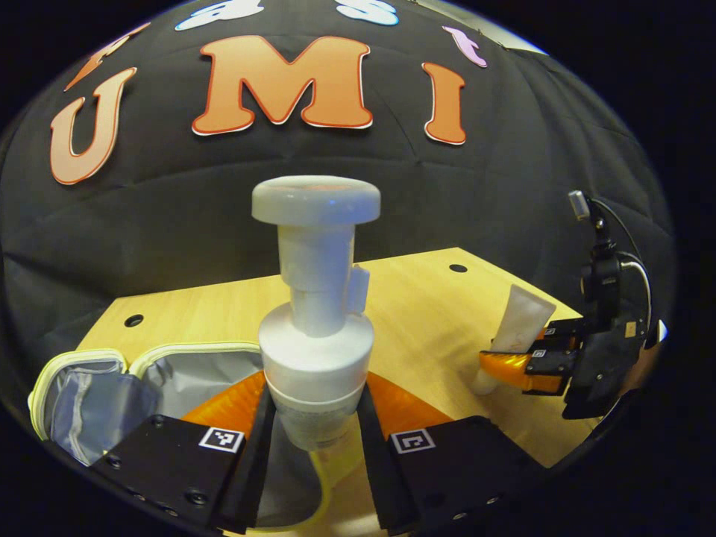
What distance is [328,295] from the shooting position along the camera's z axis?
80 millimetres

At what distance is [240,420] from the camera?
0.243 ft

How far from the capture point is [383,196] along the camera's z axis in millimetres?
581

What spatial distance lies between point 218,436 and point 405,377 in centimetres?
32.3

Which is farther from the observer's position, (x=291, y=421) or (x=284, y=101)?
(x=284, y=101)

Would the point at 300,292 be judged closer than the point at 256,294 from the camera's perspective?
Yes

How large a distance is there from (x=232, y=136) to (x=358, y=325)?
0.483 metres

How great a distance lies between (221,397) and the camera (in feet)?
0.288

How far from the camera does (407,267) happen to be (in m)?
0.664

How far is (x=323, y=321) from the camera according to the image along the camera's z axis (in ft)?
0.279

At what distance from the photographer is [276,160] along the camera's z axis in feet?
1.423

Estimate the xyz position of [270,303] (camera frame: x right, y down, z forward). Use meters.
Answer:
(-0.194, 0.089, 0.502)

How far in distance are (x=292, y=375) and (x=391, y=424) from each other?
5.0 cm

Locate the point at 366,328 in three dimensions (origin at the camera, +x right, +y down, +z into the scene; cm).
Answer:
(0.4, 2.9, 9.8)

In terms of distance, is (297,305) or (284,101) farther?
(284,101)

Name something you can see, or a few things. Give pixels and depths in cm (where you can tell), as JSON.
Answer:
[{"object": "pump bottle", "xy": [315, 298], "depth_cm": 8.0}, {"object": "tube", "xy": [520, 324]}]

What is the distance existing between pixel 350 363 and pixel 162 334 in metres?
0.502

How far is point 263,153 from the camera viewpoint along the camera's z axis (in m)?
0.411
